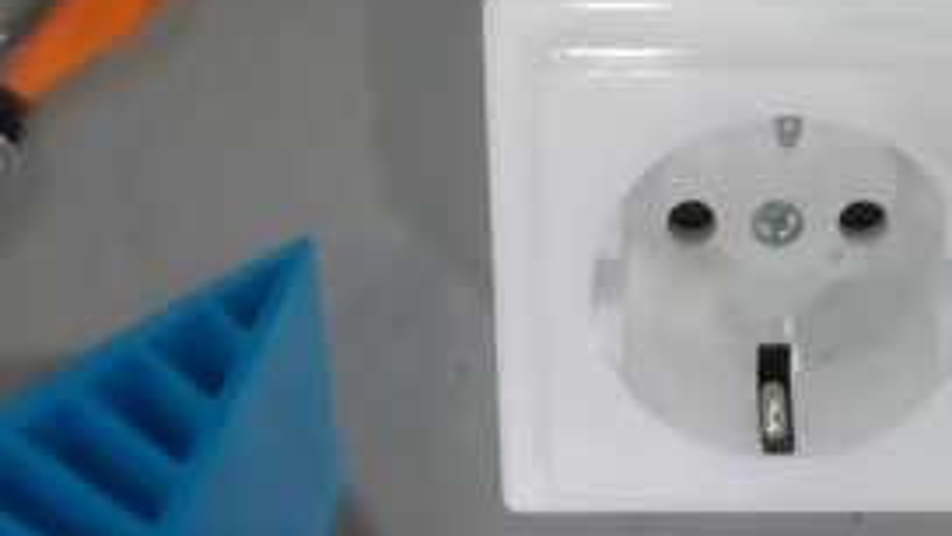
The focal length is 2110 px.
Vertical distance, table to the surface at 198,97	0.0 inches
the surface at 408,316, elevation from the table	0.0 inches
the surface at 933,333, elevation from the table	1.8 inches
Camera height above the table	9.6 inches
